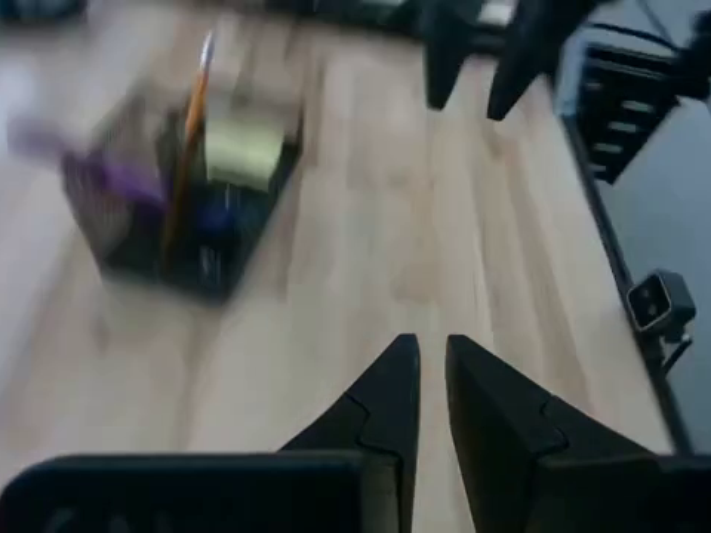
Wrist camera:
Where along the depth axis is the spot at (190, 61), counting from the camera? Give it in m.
The camera is 0.559 meters from the spot at (190, 61).
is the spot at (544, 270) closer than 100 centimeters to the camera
yes
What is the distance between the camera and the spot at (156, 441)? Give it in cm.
Roughly 32.0 centimeters from the viewpoint.
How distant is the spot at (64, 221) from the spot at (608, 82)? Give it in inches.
28.1 inches
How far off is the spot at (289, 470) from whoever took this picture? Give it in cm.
Depth: 3.5 centimeters.
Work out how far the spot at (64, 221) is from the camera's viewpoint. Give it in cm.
Somewhere near 41.0 centimeters.
